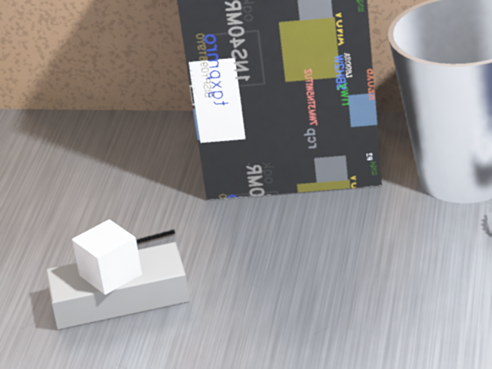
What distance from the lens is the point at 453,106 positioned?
36.41 inches

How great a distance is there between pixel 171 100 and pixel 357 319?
249 millimetres

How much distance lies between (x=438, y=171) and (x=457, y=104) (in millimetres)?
52

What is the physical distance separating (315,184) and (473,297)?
0.445ft

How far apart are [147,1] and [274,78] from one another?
131 millimetres

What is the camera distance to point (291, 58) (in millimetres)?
946

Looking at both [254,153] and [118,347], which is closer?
[118,347]

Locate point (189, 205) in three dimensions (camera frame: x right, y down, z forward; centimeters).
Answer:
(-3.3, 1.2, 99.8)

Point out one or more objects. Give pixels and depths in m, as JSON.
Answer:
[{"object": "block", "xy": [107, 257], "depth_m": 0.894}]

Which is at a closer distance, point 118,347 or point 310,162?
point 118,347

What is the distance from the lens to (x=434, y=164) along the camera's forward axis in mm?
959

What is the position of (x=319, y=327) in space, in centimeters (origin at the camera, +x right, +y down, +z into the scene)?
(3.8, 7.4, 89.2)

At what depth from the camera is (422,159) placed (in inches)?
38.06

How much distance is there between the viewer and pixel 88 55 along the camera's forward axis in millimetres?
1077

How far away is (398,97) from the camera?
1.051 meters

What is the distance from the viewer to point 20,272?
0.961 m

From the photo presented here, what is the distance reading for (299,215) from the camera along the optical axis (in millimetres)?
978

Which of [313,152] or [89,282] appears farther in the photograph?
[313,152]
